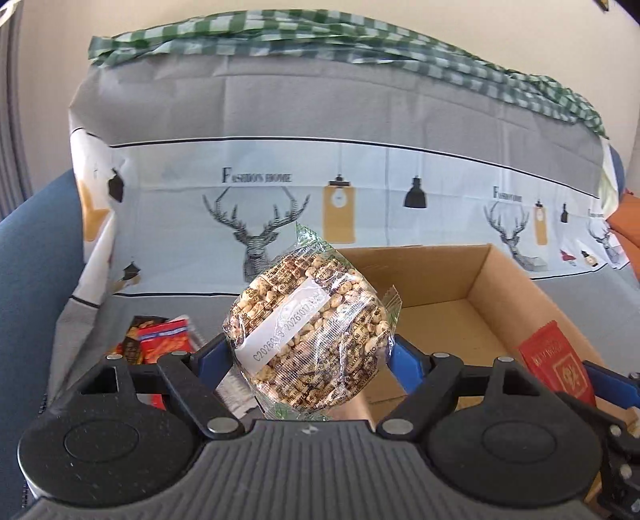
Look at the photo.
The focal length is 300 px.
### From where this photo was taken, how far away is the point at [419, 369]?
0.099 meters

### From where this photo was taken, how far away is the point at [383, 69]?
0.486 meters

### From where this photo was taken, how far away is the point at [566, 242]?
0.693 meters

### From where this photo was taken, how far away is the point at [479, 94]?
0.538 meters

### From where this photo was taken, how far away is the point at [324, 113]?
0.503 meters

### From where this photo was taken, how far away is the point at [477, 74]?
0.503 meters

